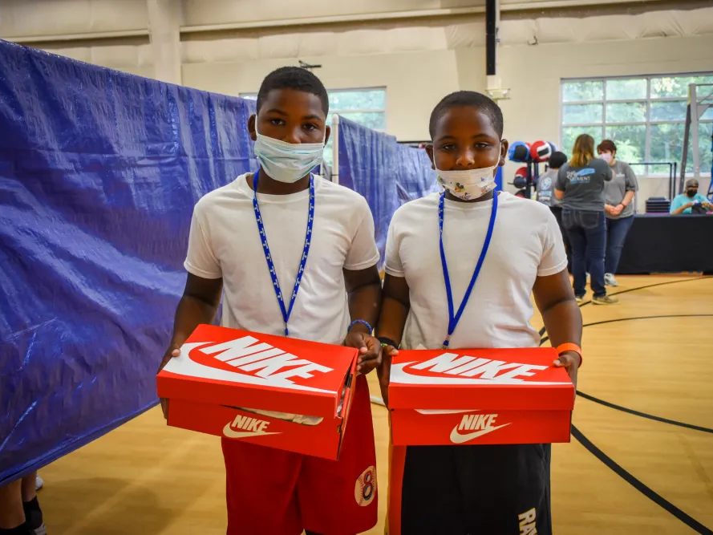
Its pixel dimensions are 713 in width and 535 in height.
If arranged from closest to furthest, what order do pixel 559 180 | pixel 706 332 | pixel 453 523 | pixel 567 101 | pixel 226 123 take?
1. pixel 453 523
2. pixel 226 123
3. pixel 706 332
4. pixel 559 180
5. pixel 567 101

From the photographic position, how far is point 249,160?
9.18 feet

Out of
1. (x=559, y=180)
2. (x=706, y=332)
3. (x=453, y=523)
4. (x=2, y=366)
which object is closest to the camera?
(x=453, y=523)

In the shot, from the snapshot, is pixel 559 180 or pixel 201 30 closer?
pixel 559 180

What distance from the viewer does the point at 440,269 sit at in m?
1.12

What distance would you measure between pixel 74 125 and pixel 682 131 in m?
10.8

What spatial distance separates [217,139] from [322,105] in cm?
146

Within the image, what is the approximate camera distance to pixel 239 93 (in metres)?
11.2

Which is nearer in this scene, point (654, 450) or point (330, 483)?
point (330, 483)

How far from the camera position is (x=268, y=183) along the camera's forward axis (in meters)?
1.22

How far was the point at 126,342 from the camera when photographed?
1.95m

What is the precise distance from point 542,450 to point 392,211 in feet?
17.3

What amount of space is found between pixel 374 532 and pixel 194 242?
114 centimetres

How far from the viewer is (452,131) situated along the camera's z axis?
43.7 inches

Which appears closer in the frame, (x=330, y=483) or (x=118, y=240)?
(x=330, y=483)

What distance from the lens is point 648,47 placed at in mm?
9475

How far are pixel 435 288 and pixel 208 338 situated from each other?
453 mm

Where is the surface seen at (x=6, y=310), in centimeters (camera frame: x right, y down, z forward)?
(-93, 11, 150)

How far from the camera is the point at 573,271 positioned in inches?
204

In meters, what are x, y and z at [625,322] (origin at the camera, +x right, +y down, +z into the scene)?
(2.21, 0.45, 4.51)

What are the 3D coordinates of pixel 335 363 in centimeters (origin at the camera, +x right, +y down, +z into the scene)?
(-4, 17, 98)

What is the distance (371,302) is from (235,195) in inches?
14.6

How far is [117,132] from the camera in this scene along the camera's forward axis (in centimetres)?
190
